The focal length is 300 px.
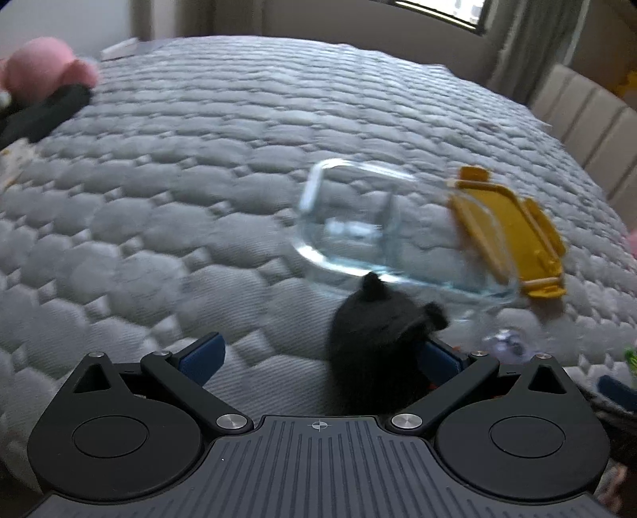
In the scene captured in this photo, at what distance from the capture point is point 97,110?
0.430 m

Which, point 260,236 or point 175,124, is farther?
point 175,124

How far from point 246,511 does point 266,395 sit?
158 mm

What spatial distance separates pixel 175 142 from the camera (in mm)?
360

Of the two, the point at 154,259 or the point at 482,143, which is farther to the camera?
the point at 482,143

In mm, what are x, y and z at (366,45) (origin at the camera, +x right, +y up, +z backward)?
(319, 1444, -1586)

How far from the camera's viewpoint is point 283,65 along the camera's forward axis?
0.659m

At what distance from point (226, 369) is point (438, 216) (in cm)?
28.0

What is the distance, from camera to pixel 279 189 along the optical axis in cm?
32.2

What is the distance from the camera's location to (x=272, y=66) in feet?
2.115

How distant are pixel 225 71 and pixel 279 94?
21.1 centimetres

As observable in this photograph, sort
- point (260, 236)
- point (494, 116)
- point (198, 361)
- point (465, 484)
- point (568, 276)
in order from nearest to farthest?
1. point (465, 484)
2. point (198, 361)
3. point (260, 236)
4. point (568, 276)
5. point (494, 116)

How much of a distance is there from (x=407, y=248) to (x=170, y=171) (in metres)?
0.288

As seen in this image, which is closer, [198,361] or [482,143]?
[198,361]

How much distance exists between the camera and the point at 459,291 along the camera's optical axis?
19.9cm

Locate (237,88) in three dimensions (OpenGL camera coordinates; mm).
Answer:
(-165, 354, -518)

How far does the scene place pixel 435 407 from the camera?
0.066 metres

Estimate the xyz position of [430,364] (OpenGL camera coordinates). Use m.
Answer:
(0.049, -0.045, -0.119)

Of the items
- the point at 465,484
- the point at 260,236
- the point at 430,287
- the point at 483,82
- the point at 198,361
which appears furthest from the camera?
the point at 483,82

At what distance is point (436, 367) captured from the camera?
0.113m

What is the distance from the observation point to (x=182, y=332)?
20.3 centimetres

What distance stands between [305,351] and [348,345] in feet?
0.191

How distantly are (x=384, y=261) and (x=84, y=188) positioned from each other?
37.1 centimetres
